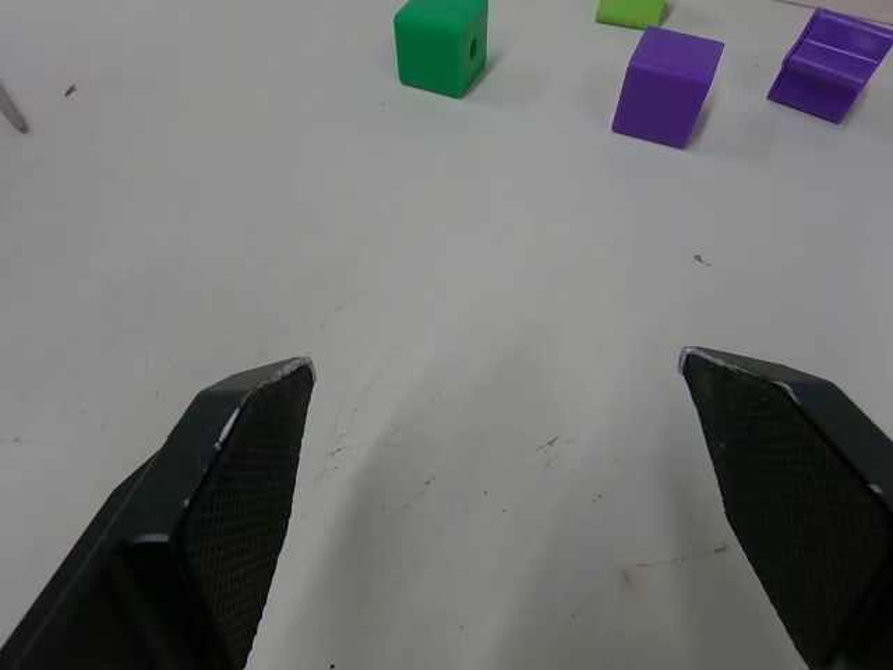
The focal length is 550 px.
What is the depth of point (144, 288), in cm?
16.8
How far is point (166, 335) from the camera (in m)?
0.158
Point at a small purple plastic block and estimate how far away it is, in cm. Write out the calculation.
Position in the image: (671, 70)
Edge pixels: (653, 140), (681, 34)
Size in pixels = sqrt((681 - 653)**2 + (140 - 34)**2) = 110 px
Real size ~ 3.8 cm
Distance = focal length * real size / size in pixels = 550 * 3.8 / 110 = 19.0 cm
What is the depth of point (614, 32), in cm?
26.2
